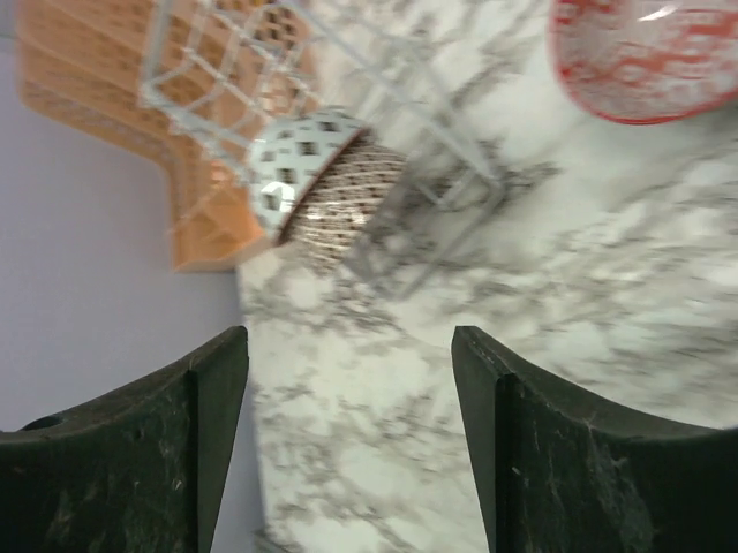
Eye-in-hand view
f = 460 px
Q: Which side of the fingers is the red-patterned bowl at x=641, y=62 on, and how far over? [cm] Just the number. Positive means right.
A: +15.9
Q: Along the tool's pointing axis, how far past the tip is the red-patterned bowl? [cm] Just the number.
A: 16.7
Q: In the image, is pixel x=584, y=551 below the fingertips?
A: yes
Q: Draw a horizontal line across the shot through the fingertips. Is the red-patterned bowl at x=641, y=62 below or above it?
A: above
